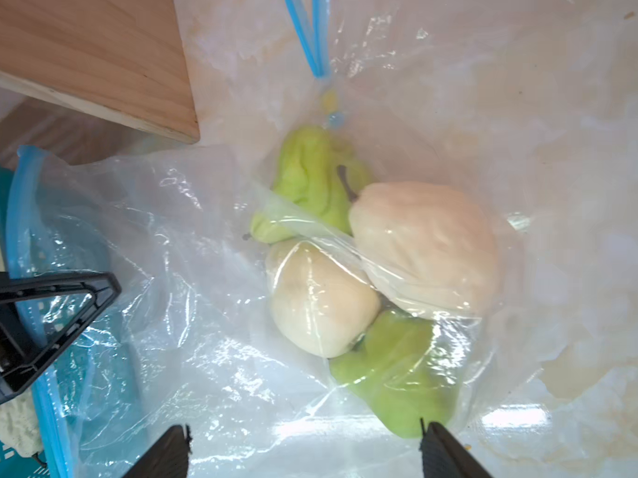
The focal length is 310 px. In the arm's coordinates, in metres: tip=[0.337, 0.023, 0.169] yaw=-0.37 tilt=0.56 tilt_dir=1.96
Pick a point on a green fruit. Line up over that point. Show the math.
Green fruit: at (397, 369)
Spot straight below the gripper: (370, 343)
Gap right in the image ≈ 0.016 m
Gap up in the image ≈ -0.012 m
Image right, in the arm's axes = (cos(yaw), sin(yaw)) = (cos(-0.37), sin(-0.37)) = (0.932, -0.362)
Image up, in the arm's axes = (-sin(yaw), cos(yaw)) = (0.362, 0.932)
Move = gap right × image right + gap up × image up = 0.016 × (0.932, -0.362) + (-0.012) × (0.362, 0.932) = (0.011, -0.017) m
New position = tip + move = (0.337, 0.023) + (0.011, -0.017) = (0.348, 0.006) m
Length of the move = √(0.011² + (-0.017)²) = 0.02025 m
Lined up to begin with (within 0.02 m)? 0.02025 ≥ 0.02, so no
